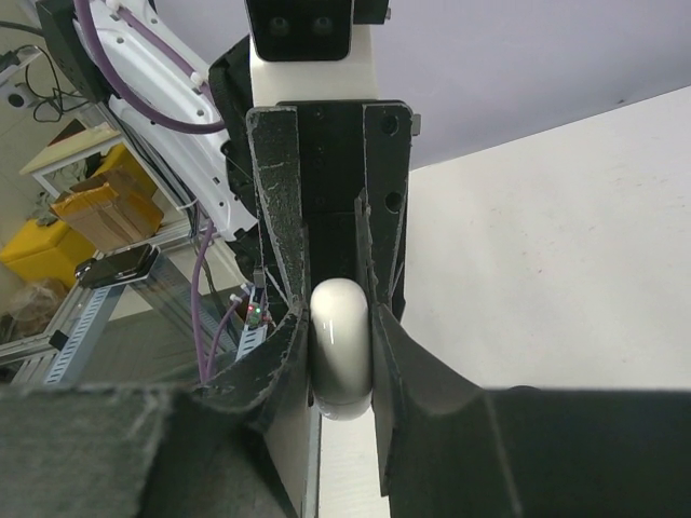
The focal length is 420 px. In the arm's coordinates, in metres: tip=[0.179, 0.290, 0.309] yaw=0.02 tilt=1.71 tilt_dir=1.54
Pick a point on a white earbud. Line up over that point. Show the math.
White earbud: pixel (339, 340)
Going straight down, the gripper lands at: (343, 311)
Gap right in the picture ≈ 0.003 m
Gap up in the picture ≈ -0.021 m
Picture right, in the arm's axes = (cos(yaw), sin(yaw)) = (cos(0.02), sin(0.02)) = (1.000, 0.020)
Picture up, in the arm's axes = (-sin(yaw), cos(yaw)) = (-0.020, 1.000)
Move = gap right × picture right + gap up × picture up = 0.003 × (1.000, 0.020) + (-0.021) × (-0.020, 1.000) = (0.003, -0.021) m
New position = tip + move = (0.179, 0.290) + (0.003, -0.021) = (0.182, 0.269) m
Distance to move = √(0.003² + (-0.021)²) = 0.021 m
Lined up to begin with (within 0.02 m)? 0.021 ≥ 0.02, so no
